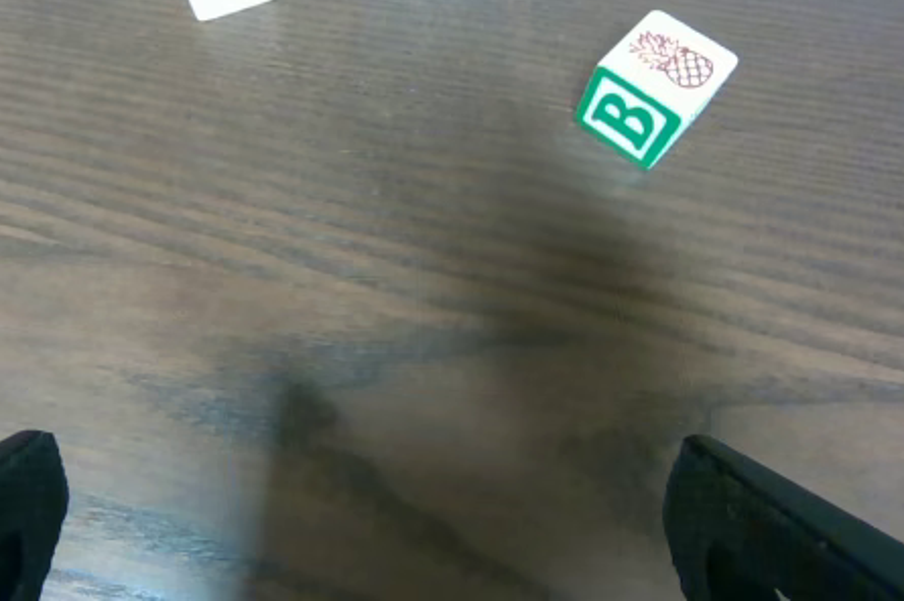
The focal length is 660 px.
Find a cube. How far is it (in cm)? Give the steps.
Position in the image: (667, 65)
Edge pixels: (610, 52), (695, 118)
Apparent size = sqrt((695 - 610)^2 + (118 - 52)^2) = 108 px
Physical size ≈ 3.1 cm
Depth = focal length * physical size / apparent size = 660 * 3.1 / 108 = 18.9 cm
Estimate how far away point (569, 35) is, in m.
0.238
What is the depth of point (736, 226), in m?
0.203
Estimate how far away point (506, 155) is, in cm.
21.6
